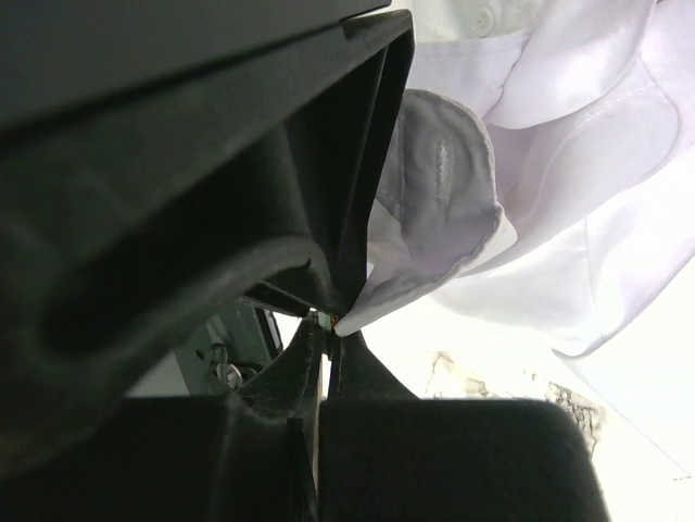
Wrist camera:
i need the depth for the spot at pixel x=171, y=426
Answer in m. 0.033 metres
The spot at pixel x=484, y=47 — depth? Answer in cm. 19.8 centimetres
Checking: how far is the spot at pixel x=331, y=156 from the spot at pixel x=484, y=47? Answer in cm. 15.2 centimetres
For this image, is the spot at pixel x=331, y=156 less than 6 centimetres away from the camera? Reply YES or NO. NO
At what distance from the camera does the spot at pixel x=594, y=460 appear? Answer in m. 0.269 metres
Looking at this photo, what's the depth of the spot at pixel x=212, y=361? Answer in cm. 40.7 centimetres
